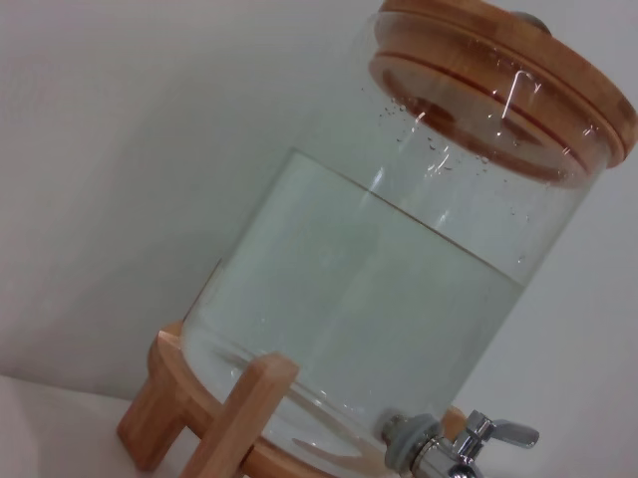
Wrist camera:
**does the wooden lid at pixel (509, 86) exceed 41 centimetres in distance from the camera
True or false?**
False

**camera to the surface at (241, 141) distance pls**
Roughly 42.7 centimetres

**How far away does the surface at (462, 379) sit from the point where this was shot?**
Roughly 30.2 centimetres

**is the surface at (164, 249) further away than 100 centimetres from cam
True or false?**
False

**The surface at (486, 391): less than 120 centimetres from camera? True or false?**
True

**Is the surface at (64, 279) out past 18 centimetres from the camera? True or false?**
True

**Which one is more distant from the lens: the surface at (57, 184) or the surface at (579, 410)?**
The surface at (579, 410)

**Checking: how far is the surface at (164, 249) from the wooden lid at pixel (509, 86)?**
Roughly 26.6 centimetres

